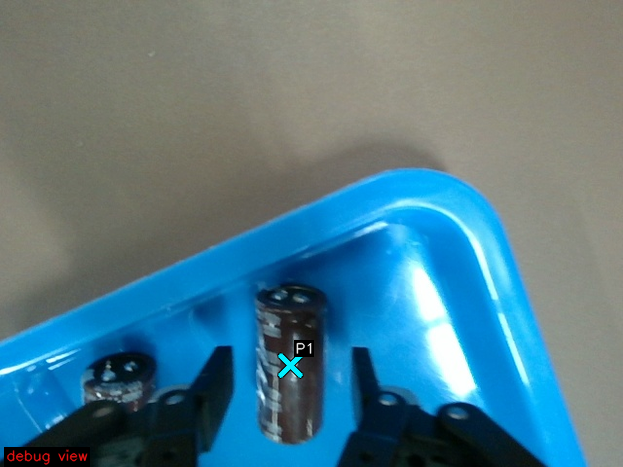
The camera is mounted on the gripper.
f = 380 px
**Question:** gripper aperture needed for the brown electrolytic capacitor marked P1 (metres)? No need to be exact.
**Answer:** 0.03 m

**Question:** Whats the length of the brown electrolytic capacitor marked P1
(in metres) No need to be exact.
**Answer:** 0.07 m

